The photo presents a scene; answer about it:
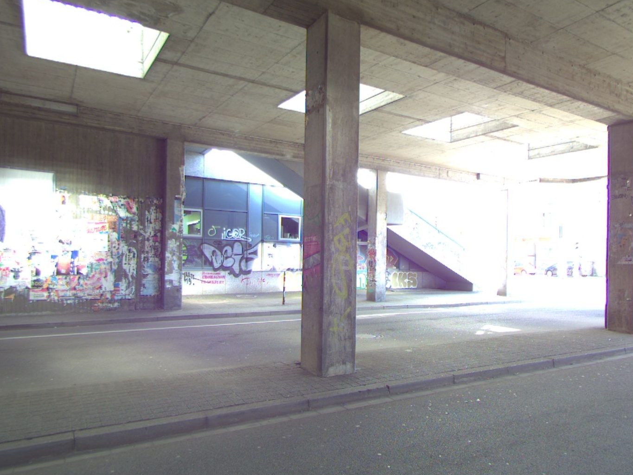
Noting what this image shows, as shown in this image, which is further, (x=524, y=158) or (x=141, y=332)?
(x=524, y=158)

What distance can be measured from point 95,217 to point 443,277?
1608cm

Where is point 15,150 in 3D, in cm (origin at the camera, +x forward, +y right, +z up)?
(1079, -698, 194)

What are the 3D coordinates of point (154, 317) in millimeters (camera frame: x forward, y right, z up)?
(11007, -3921, -1874)

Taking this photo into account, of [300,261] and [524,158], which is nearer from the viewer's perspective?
[300,261]

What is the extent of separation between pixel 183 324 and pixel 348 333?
3.60m

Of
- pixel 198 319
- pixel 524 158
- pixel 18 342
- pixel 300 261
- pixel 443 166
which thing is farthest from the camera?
pixel 443 166

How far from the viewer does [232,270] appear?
673 inches

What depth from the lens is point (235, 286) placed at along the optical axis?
17135 millimetres

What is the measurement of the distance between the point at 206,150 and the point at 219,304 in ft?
19.8

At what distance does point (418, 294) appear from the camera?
17.4 m

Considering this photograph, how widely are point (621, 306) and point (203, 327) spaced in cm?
838

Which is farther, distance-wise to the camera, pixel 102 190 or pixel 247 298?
pixel 247 298

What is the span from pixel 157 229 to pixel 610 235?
10746mm

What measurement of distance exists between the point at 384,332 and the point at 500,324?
3.11 meters

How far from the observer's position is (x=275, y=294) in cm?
1624

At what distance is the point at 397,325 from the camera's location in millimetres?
9719

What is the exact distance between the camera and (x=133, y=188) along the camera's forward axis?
12093 millimetres

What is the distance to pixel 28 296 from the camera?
10.8 metres

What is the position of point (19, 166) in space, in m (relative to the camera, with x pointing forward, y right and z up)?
(10.84, -6.94, 1.59)

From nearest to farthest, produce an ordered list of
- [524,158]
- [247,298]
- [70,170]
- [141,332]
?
[141,332] → [70,170] → [247,298] → [524,158]

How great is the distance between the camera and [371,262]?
623 inches

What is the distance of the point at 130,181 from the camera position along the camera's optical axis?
476 inches
